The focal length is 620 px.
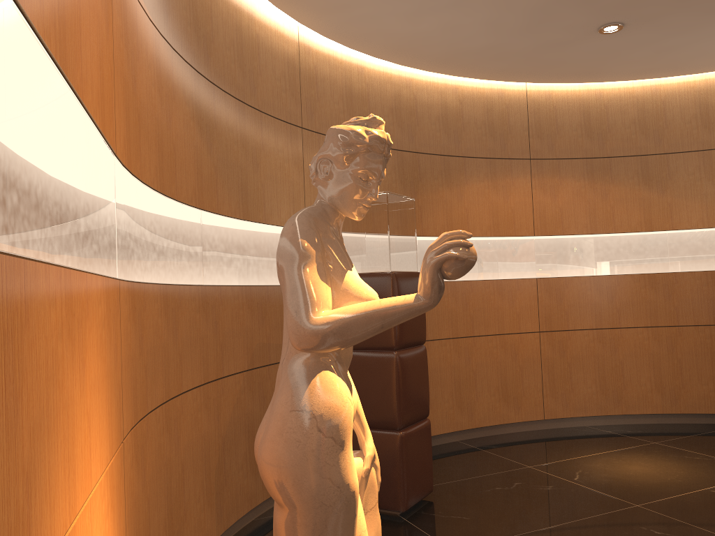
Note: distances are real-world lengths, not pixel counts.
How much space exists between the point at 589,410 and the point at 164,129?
4.82 metres

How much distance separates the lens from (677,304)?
233 inches

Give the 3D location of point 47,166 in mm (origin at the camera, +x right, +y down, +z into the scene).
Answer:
(-576, -189, 1151)

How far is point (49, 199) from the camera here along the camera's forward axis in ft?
3.78

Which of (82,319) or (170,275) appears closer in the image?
(82,319)

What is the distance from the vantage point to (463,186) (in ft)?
18.8

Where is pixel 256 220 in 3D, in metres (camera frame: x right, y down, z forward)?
(-0.64, -0.31, 3.96)

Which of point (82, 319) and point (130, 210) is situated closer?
point (82, 319)

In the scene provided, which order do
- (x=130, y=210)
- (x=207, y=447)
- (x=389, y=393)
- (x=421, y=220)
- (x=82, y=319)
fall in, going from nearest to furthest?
(x=82, y=319) < (x=130, y=210) < (x=207, y=447) < (x=389, y=393) < (x=421, y=220)

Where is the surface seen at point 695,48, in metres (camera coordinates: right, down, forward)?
(2.84, -1.85, 5.20)

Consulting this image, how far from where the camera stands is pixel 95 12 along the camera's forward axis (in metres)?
1.70

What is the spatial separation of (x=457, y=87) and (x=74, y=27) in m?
4.76

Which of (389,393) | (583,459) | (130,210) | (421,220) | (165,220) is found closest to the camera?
(130,210)

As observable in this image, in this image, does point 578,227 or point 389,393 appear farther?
point 578,227

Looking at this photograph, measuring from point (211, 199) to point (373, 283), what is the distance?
3.64ft

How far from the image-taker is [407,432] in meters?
3.81

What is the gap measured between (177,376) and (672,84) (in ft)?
18.0

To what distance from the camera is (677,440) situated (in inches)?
209

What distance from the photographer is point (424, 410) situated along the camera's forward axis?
4.05 m

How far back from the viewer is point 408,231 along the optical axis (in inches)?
161

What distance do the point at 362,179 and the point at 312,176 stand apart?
0.14 m

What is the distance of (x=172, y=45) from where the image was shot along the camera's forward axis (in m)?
3.01

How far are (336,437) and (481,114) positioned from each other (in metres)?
4.99
